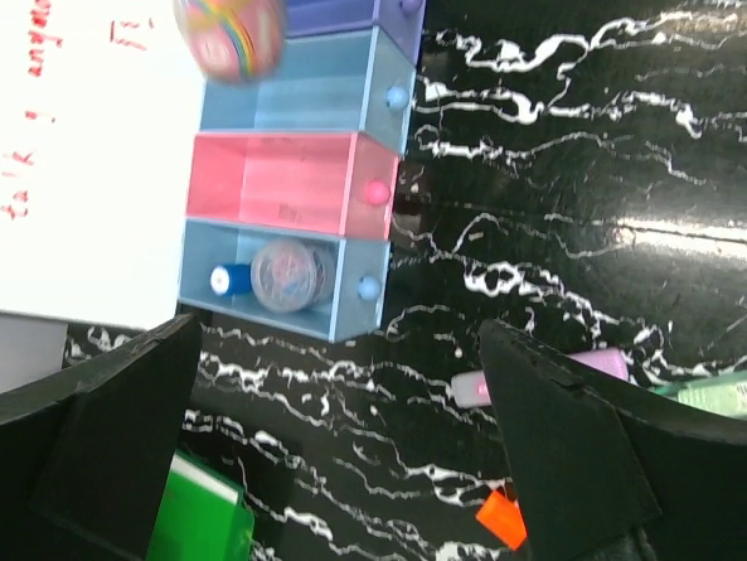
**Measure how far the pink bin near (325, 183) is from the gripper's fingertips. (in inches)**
approximately 12.1 inches

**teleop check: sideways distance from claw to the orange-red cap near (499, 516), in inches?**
right 4.4 inches

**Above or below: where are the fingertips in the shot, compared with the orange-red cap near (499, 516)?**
above

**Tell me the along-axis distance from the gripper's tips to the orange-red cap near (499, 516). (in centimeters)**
approximately 0.6 centimeters

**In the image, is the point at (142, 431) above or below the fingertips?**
below

